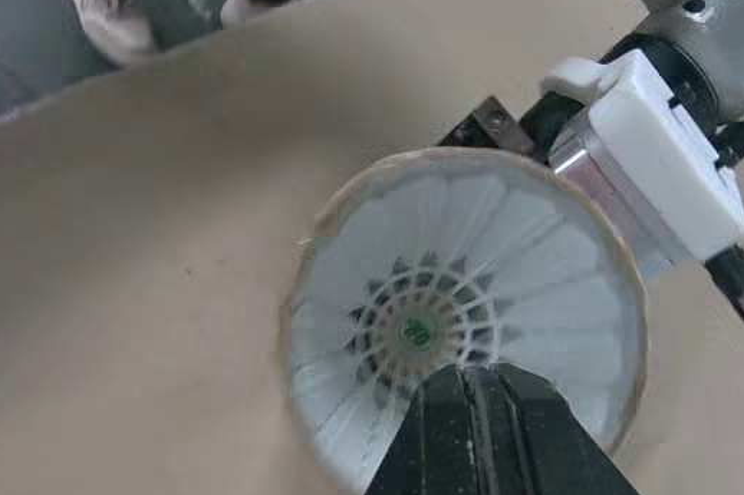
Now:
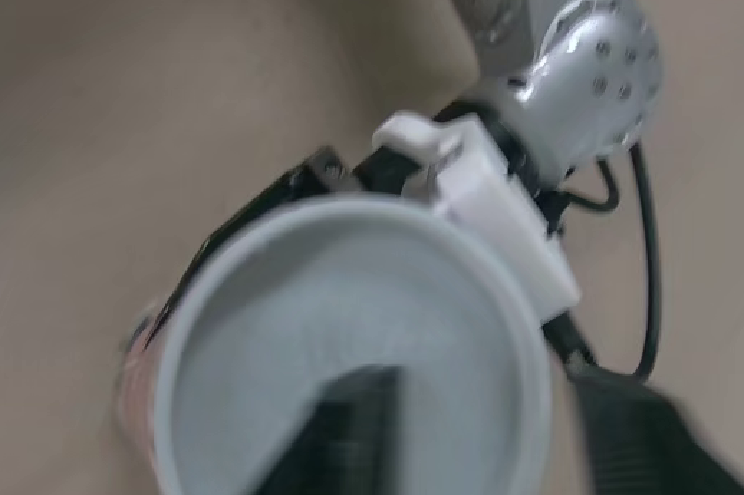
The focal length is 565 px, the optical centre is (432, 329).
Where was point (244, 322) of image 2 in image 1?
moved
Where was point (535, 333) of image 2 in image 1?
moved
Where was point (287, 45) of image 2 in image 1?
[220, 314]
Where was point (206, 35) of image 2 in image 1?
[128, 326]
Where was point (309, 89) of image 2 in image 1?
[248, 354]
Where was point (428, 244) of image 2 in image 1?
moved
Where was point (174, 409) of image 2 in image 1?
moved
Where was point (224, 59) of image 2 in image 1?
[150, 346]
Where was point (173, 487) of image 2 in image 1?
moved
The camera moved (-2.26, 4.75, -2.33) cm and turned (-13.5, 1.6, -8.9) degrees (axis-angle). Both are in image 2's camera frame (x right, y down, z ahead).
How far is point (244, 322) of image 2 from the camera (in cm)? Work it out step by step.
Match in image 1: it moved, so can't triangulate
Depth by eye ≈ 9.7 cm
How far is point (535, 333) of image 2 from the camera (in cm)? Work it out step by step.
Match in image 1: it moved, so can't triangulate
Depth by eye ≈ 10.1 cm
